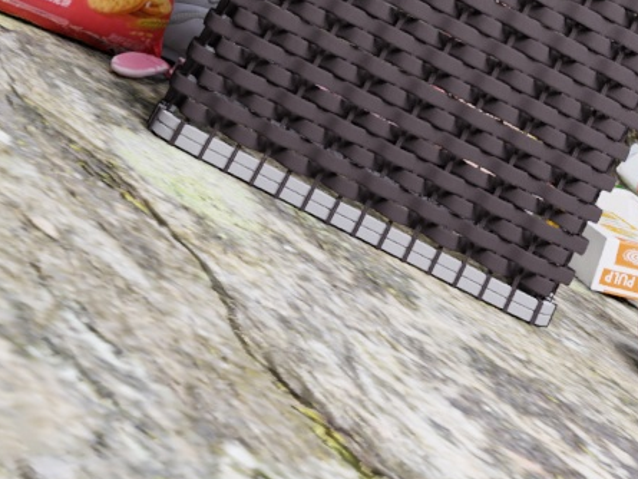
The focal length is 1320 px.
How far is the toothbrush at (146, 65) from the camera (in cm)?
88.1
